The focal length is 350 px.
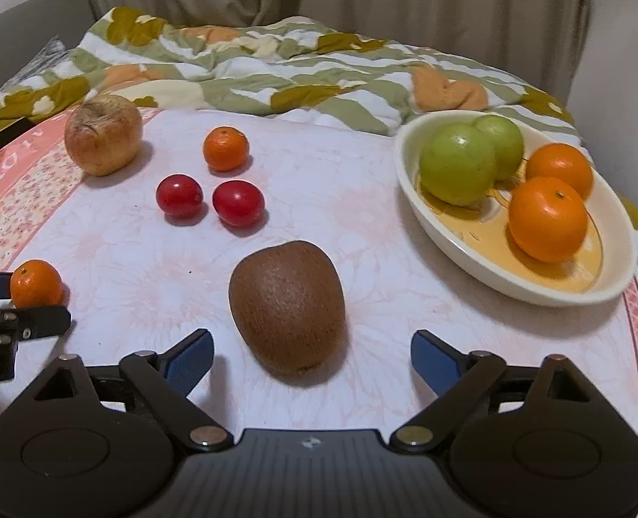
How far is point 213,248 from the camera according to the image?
212 millimetres

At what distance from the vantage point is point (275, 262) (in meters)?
0.158

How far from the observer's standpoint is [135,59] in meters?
0.829

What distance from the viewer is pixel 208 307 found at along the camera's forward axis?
185 millimetres

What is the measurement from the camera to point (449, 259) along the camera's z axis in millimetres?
210

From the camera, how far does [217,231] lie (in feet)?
0.724

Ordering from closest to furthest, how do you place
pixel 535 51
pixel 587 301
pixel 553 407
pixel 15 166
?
pixel 553 407 → pixel 587 301 → pixel 15 166 → pixel 535 51

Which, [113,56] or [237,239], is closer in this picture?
[237,239]

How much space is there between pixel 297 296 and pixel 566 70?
1.382 metres

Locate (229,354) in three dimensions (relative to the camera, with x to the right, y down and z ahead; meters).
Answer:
(-0.045, 0.048, 0.168)

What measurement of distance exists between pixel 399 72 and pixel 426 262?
0.693 m

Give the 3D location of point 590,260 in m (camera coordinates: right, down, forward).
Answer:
(0.200, 0.003, 0.202)

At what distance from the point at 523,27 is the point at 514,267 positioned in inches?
52.86

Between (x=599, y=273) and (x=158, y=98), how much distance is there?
853mm

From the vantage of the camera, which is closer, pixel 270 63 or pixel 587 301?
pixel 587 301

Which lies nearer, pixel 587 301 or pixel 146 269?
pixel 587 301

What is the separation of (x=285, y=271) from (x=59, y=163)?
0.300 metres

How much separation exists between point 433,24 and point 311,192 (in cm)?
125.3

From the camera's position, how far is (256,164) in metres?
0.267

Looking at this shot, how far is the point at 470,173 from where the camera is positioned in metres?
0.204

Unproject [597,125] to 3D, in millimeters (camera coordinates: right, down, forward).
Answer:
(878, -409, 780)

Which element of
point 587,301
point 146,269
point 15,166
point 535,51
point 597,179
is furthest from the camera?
point 535,51

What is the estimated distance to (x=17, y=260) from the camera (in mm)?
199
